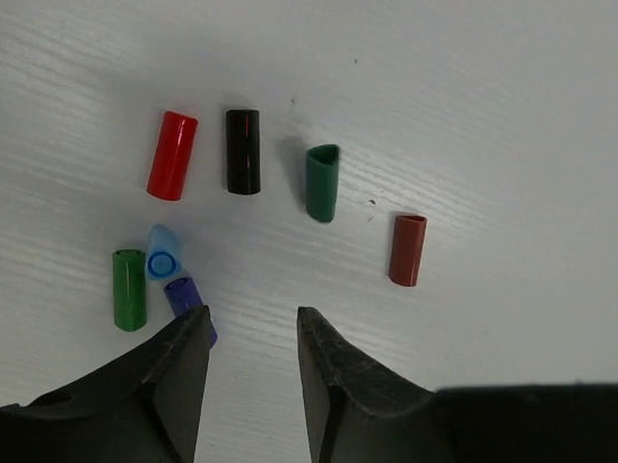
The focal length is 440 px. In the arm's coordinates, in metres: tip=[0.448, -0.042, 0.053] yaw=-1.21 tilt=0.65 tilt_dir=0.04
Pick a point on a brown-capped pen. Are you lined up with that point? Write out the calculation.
Brown-capped pen: pixel (410, 226)
Where the gripper would land if lowered vertically: (235, 282)
Error right in the image: about 0.075 m
Error up in the image: about 0.020 m
Image right, in the arm's axes = (cos(yaw), sin(yaw)) = (cos(-1.21), sin(-1.21)) = (0.353, -0.936)
Image up, in the arm's axes = (-sin(yaw), cos(yaw)) = (0.936, 0.353)
Move = error right * image right + error up * image up = 0.075 * (0.353, -0.936) + 0.020 * (0.936, 0.353) = (0.045, -0.063) m
Target = tip + move = (0.448, -0.042) + (0.045, -0.063) = (0.493, -0.105) m
Length of the move = sqrt(0.045^2 + (-0.063)^2) = 0.077 m
Lined up (within 0.02 m)? 0.077 >= 0.02, so no
